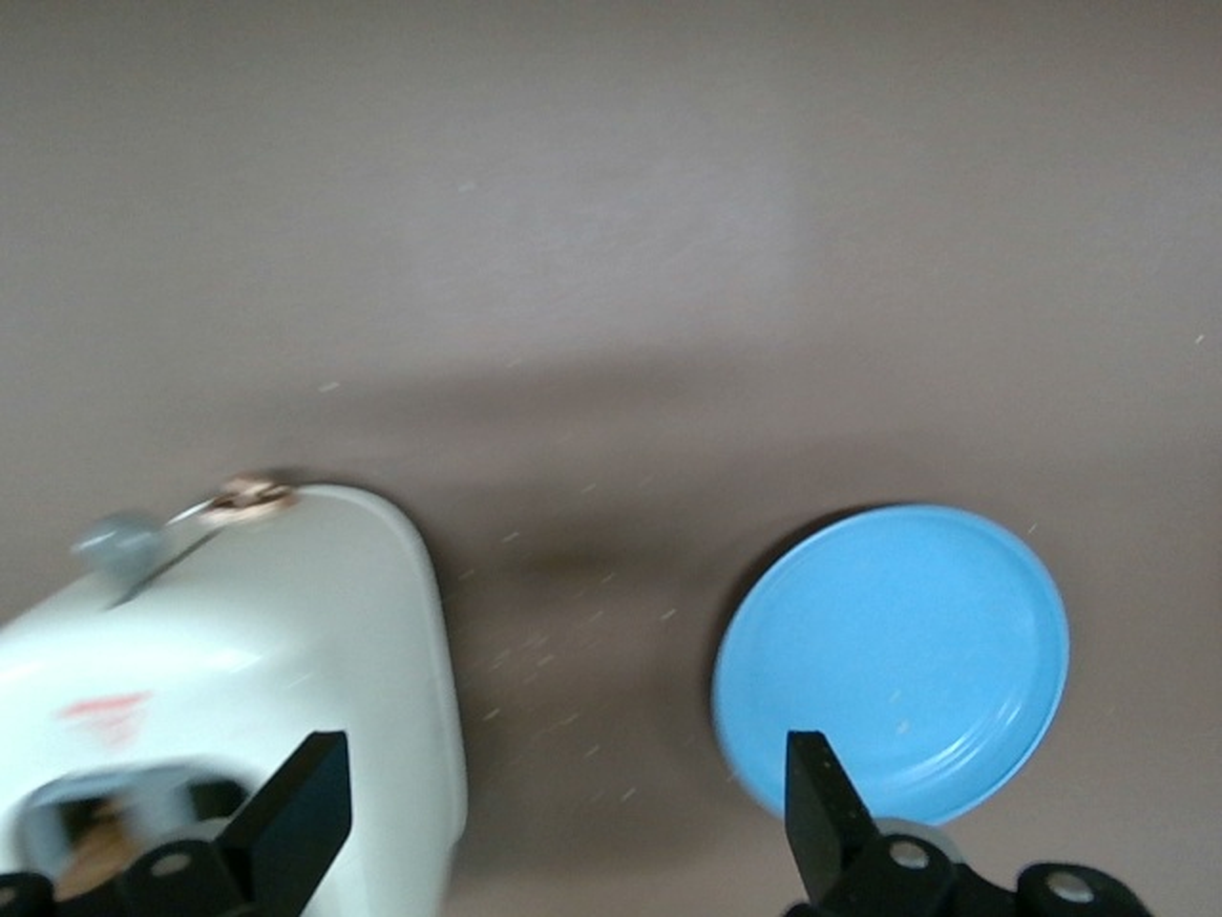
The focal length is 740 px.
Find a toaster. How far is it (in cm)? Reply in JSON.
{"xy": [249, 650], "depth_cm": 23.7}
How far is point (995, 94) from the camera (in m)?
0.365
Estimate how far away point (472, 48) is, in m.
0.345
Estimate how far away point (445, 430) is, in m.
0.384
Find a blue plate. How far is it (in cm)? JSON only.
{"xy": [898, 650], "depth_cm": 42.5}
